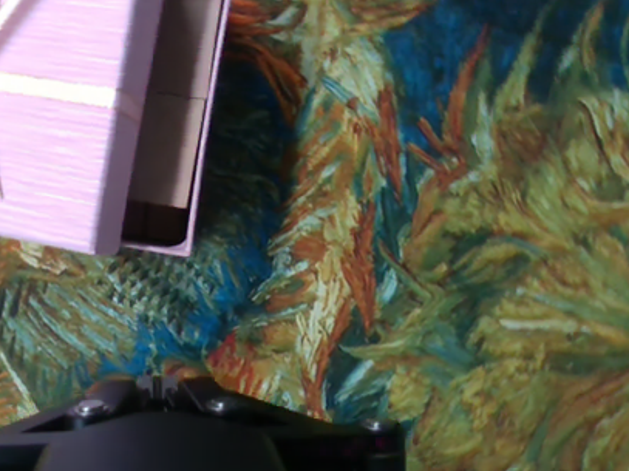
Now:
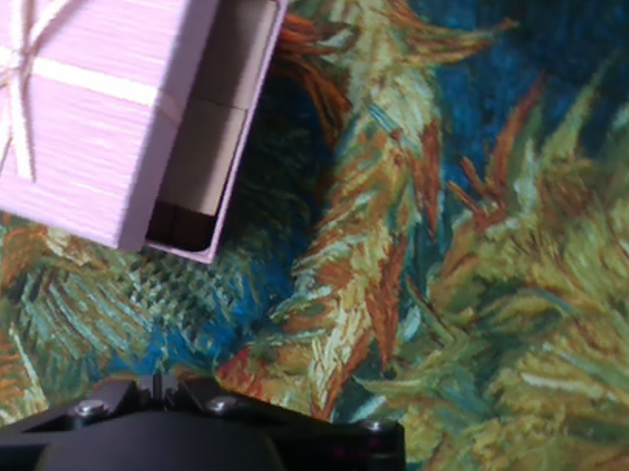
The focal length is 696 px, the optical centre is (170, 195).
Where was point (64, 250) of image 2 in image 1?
[39, 261]
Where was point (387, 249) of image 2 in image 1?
[357, 217]
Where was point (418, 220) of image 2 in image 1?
[383, 184]
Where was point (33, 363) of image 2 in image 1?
[22, 378]
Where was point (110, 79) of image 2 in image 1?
[65, 85]
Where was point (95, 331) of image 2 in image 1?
[80, 337]
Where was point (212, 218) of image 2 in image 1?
[185, 210]
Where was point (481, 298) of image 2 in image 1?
[452, 252]
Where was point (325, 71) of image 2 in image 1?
[276, 50]
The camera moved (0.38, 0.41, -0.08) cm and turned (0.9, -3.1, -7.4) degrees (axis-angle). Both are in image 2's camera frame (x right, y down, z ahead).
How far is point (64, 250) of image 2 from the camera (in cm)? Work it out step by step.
Same point in image 1: (39, 261)
Lens distortion: small
With the camera's turn undone = (39, 261) rotated by (-0.9, 3.1, 7.4) degrees = (69, 256)
Parallax in y = 256 - 250 = 6 px, too small to triangulate
Depth ≈ 43.2 cm
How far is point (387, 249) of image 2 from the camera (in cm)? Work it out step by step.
Same point in image 1: (357, 217)
Lens distortion: small
With the camera's turn undone = (357, 217) rotated by (-0.9, 3.1, 7.4) degrees = (393, 255)
Parallax in x = 393 - 387 = 6 px, too small to triangulate
Depth ≈ 42.2 cm
